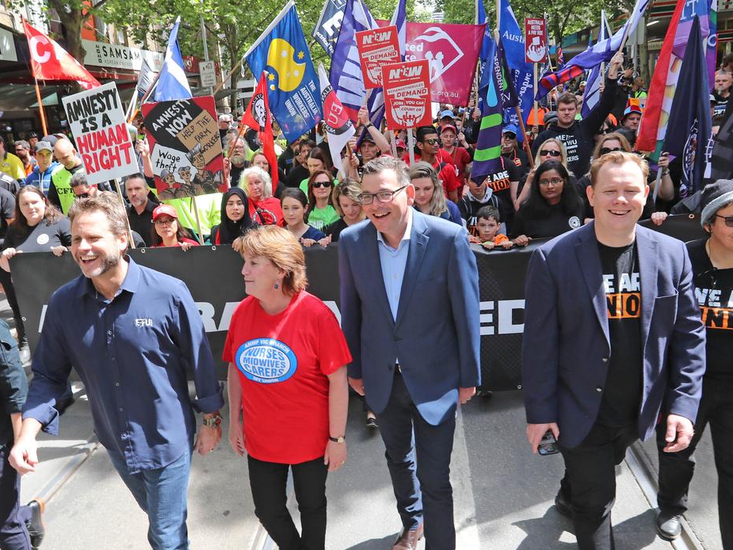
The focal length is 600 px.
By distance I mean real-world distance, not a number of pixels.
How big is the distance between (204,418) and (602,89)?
23.1ft

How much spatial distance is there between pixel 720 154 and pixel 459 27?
3.19 meters

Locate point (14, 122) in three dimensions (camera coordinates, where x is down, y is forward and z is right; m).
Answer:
(-5.72, 22.38, -13.20)

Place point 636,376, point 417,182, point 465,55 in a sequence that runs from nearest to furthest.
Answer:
point 636,376
point 417,182
point 465,55

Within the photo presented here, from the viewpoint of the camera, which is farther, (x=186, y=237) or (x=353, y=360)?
(x=186, y=237)

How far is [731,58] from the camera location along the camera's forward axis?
12394mm

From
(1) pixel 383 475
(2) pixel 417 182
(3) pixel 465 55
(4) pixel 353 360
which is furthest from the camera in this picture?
(3) pixel 465 55

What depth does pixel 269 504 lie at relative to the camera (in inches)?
111

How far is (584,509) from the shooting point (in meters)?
2.76

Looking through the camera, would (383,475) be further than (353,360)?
Yes

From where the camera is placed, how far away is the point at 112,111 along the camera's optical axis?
4459 mm

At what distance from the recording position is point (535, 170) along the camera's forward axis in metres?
5.20

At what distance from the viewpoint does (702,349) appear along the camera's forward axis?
2.67m

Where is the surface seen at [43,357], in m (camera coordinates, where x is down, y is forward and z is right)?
(0.37, 2.68, -1.45)

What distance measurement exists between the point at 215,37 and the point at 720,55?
24.0m

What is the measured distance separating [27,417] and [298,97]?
15.6ft

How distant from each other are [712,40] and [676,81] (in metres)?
1.71

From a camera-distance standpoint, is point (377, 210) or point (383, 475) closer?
point (377, 210)

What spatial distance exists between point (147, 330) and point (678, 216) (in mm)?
3880

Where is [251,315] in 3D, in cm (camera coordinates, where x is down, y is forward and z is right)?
(19, 274, -53)

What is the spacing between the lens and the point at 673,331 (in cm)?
265

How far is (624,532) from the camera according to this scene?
130 inches

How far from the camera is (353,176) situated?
7255 mm
